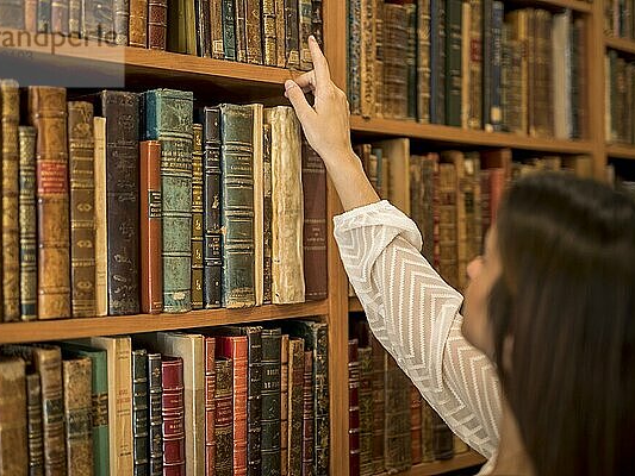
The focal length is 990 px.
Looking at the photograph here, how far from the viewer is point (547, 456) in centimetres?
109

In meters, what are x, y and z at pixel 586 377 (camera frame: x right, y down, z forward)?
(0.29, 0.15, 1.07)

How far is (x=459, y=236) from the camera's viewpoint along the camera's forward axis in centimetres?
189

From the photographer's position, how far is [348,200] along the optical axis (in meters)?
1.55

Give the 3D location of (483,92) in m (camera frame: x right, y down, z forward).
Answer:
(0.33, -0.29, 1.94)

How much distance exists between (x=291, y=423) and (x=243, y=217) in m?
0.34

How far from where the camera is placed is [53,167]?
1253 millimetres

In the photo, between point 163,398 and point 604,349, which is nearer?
point 604,349

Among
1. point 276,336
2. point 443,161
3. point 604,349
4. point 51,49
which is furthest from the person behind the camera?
point 443,161

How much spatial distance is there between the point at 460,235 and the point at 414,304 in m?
0.39

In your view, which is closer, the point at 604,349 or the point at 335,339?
the point at 604,349

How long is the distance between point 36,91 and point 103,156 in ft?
0.41

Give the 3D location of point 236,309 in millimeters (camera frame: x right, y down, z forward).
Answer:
(-122, 108, 1479)

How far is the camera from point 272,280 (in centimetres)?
152

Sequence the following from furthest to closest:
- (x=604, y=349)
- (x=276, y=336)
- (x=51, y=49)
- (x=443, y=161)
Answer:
(x=443, y=161) → (x=276, y=336) → (x=51, y=49) → (x=604, y=349)

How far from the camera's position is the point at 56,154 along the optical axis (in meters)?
1.26

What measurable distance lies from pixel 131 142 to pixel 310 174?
0.34 meters

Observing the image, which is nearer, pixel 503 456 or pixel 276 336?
pixel 503 456

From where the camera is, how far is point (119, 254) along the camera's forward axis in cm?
133

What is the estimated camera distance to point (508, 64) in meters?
2.00

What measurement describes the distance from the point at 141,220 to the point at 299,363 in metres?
0.37

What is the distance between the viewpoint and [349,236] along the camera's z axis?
5.11 ft

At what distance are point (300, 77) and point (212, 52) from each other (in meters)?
0.17
